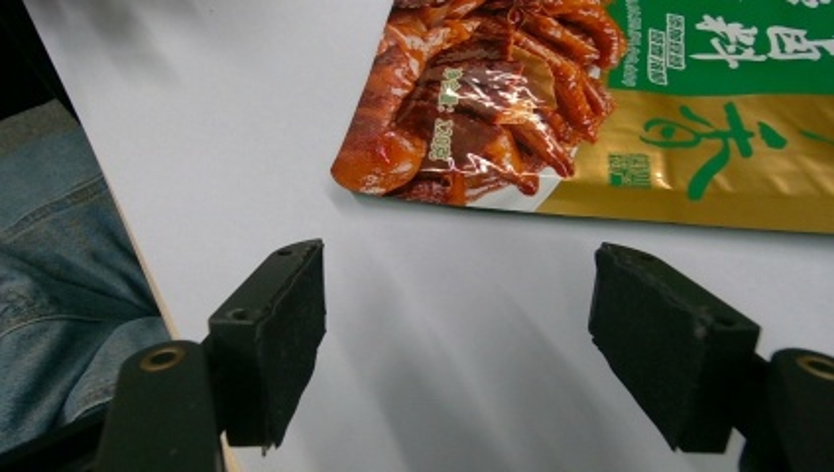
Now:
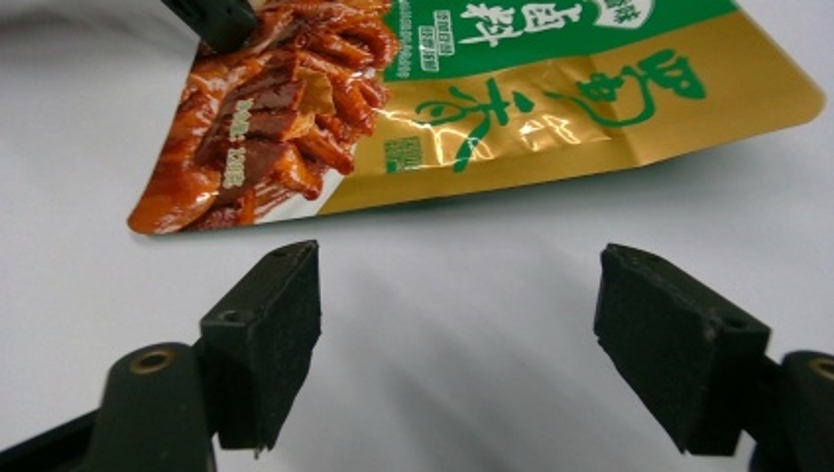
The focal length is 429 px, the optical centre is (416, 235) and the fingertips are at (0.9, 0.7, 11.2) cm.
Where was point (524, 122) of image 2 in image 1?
[773, 159]
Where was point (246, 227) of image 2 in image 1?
[457, 207]
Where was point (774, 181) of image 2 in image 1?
out of view
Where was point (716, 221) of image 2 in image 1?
out of view
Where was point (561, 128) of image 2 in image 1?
[820, 175]
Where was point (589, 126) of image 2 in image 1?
out of view
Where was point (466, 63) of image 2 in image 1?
[700, 82]
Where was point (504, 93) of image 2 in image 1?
[747, 122]
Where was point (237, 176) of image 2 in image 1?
[443, 149]
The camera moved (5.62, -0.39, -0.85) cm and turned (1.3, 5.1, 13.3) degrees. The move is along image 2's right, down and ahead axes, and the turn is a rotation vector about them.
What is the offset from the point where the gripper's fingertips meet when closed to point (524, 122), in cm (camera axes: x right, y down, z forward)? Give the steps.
Same point in image 1: (773, 159)
Lens distortion: small
Corrected for the turn = (773, 159) rotated by (-1.3, -5.1, -13.3) degrees = (688, 103)
Parallax in x = 688 - 524 = 164 px
Pixels from centre = 688 - 416 = 272 px
Depth = (focal length × move right - pixels from centre × move ahead) / parallax = (429 × 5.62 - 272 × (-0.85)) / 164 = (2410.98 - (-231.2)) / 164 = 2642.18 / 164 = 16.1 cm
Right of the camera = (x - centre x) × depth / focal length = (524 - 416) × 16.1 / 429 = 4.1 cm
Down from the camera = (y - centre y) × depth / focal length = (122 - 235) × 16.1 / 429 = -4.2 cm
From the fingertips = (right, down, depth) - fingertips = (4.1, -4.2, 16.1) - (0.9, 0.7, 11.2) = (3.2, -4.9, 4.9) cm
Is that point where the fingertips would close? no
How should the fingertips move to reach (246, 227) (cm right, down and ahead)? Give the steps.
Same point in image 1: (457, 207)
Lens distortion: small
Corrected for the turn = (457, 207) rotated by (-1.3, -5.1, -13.3) degrees = (413, 213)
Parallax in x = 413 - 246 = 167 px
Pixels from centre = 413 - 416 = -3 px
Depth = (focal length × move right - pixels from centre × move ahead) / parallax = (429 × 5.62 - (-3) × (-0.85)) / 167 = (2410.98 - 2.55) / 167 = 2408.43 / 167 = 14.4 cm
Right of the camera = (x - centre x) × depth / focal length = (246 - 416) × 14.4 / 429 = -5.7 cm
Down from the camera = (y - centre y) × depth / focal length = (227 - 235) × 14.4 / 429 = -0.3 cm
From the fingertips = (right, down, depth) - fingertips = (-5.7, -0.3, 14.4) - (0.9, 0.7, 11.2) = (-6.6, -1.0, 3.2) cm
Is that point where the fingertips would close? no
